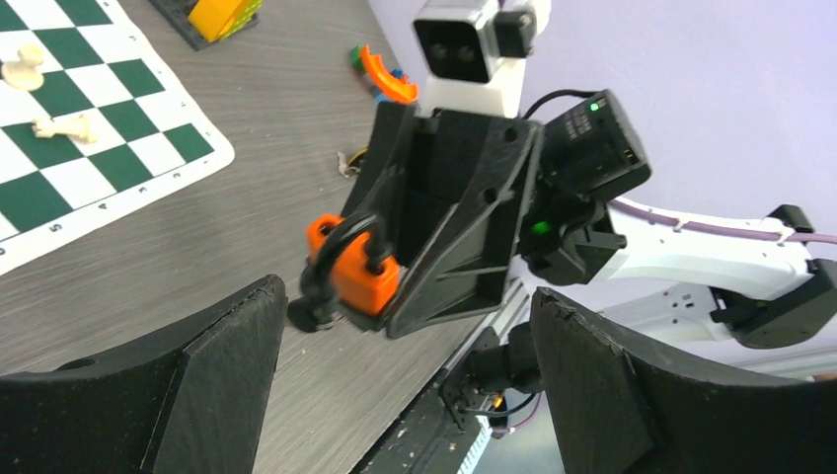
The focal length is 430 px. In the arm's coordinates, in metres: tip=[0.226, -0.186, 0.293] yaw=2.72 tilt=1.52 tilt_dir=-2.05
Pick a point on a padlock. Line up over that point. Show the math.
Padlock: at (350, 267)
Spot straight below the gripper: (121, 417)
Gap right in the image ≈ -0.004 m
Gap up in the image ≈ 0.019 m
Image right, in the arm's axes = (cos(yaw), sin(yaw)) = (cos(2.72), sin(2.72)) = (-0.912, 0.409)
Image up, in the arm's axes = (-sin(yaw), cos(yaw)) = (-0.409, -0.912)
Move = gap right · image right + gap up · image up = -0.004 · (-0.912, 0.409) + 0.019 · (-0.409, -0.912) = (-0.004, -0.019) m
New position = tip + move = (0.226, -0.186) + (-0.004, -0.019) = (0.222, -0.205) m
Distance to move = √((-0.004)² + (-0.019)²) = 0.019 m
Lined up to begin with (within 0.02 m)? 0.019 < 0.02, so yes
